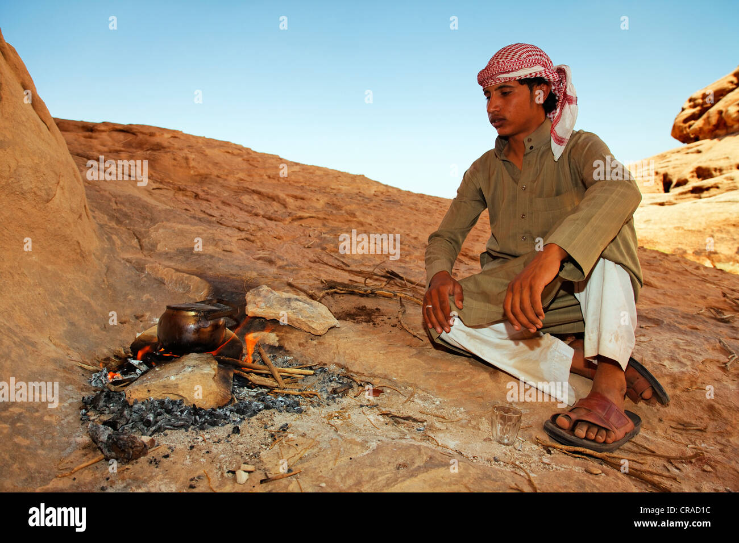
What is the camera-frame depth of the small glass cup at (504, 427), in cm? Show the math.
Edge pixels: (506, 405), (506, 445)
Actual size across the view ≈ 18.2 cm
Apparent size = 445 − 405 = 40 px
Focal length ≈ 460 px
Distance = focal length × actual size / apparent size = 460 × 18.2 / 40 = 209.3 cm
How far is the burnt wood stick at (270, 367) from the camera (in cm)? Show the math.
Edge pixels: (256, 344), (284, 388)
Actual size across the view ≈ 30.8 cm
Apparent size = √((284 − 256)² + (388 − 344)²) = 52 px
Distance = focal length × actual size / apparent size = 460 × 30.8 / 52 = 272.5 cm
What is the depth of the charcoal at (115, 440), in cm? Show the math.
Edge pixels: (88, 429), (149, 448)
Actual size across the view ≈ 25.4 cm
Apparent size = √((149 − 88)² + (448 − 429)²) = 64 px
Distance = focal length × actual size / apparent size = 460 × 25.4 / 64 = 182.6 cm
